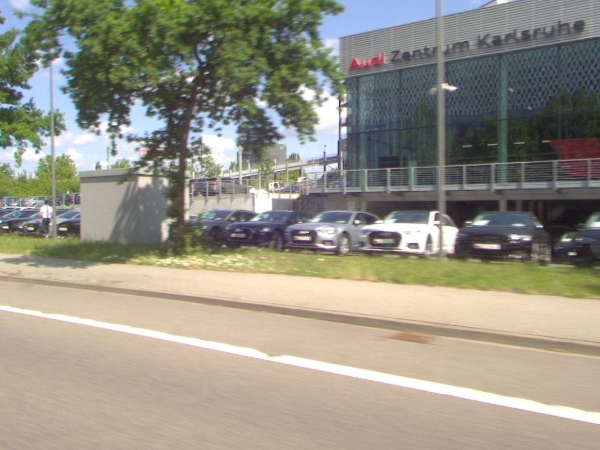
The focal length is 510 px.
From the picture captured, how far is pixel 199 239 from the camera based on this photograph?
14.2 metres

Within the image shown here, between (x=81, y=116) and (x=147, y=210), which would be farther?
(x=147, y=210)

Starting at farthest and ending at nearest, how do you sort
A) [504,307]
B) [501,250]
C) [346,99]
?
[346,99] → [501,250] → [504,307]

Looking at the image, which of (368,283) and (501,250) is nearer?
(368,283)

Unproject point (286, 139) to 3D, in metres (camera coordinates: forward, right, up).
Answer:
(13.94, -0.38, 2.28)

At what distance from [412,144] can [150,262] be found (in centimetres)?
7111

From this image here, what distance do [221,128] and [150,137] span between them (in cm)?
209

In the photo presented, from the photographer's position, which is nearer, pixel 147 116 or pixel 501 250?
pixel 501 250

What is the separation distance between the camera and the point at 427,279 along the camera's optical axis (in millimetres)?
9351

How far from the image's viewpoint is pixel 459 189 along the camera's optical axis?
26524mm

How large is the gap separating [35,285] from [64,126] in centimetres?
1830

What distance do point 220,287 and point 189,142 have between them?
5895mm

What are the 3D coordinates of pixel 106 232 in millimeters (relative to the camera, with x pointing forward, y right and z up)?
(19194, -7437, -293)

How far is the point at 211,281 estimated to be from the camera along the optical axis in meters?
10.1

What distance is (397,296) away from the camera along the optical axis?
27.6 feet

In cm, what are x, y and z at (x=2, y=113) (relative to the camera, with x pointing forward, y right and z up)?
(2635, -1595, 574)

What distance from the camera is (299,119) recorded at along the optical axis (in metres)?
13.3

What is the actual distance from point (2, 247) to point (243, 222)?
8.59 m

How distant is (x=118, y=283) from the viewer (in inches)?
401

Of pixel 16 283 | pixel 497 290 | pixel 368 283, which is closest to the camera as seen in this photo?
pixel 497 290

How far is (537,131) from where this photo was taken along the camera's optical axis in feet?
228

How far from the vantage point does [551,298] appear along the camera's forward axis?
8.01 m

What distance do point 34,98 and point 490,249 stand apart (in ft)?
91.1
